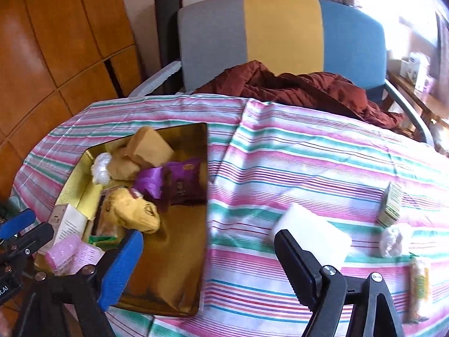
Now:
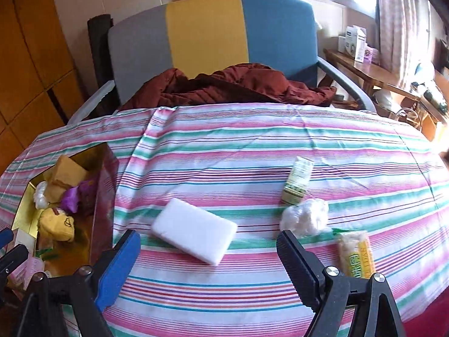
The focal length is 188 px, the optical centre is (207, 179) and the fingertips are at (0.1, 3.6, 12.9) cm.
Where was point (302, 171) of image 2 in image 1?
[396, 196]
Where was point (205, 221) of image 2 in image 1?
[327, 231]
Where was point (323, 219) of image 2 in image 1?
[407, 242]
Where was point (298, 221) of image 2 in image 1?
[395, 242]
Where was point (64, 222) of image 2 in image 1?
[143, 208]
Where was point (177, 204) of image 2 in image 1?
[299, 209]
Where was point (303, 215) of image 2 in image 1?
[399, 237]
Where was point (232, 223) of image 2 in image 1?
[349, 237]
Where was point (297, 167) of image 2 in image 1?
[392, 191]
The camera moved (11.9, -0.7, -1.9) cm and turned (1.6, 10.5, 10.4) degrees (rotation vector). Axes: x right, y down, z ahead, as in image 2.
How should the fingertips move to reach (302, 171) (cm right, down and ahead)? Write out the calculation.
Same point in image 1: (396, 196)
Lens distortion: too large to triangulate
Depth by eye ≈ 24.3 cm
Right of the camera ≈ 13.5 cm
Down from the camera ≈ -1.1 cm
From the fingertips = (right, down, depth) - fingertips = (13.5, -1.1, 24.3) - (0.1, 3.6, 12.9) = (13.4, -4.7, 11.4) cm
Would the fingertips close on that exact spot? no
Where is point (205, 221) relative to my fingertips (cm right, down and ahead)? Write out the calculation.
Same point in image 1: (327, 231)
Lens distortion: too large to triangulate
Depth by eye ≈ 22.4 cm
Right of the camera = (x - centre x) * depth / focal length = (205 - 207) * 22.4 / 188 = -0.2 cm
Down from the camera = (y - centre y) * depth / focal length = (221 - 179) * 22.4 / 188 = 5.0 cm
From the fingertips = (right, down, depth) - fingertips = (-0.2, 5.0, 22.4) - (0.1, 3.6, 12.9) = (-0.3, 1.4, 9.5) cm
Would the fingertips close on that exact spot? no
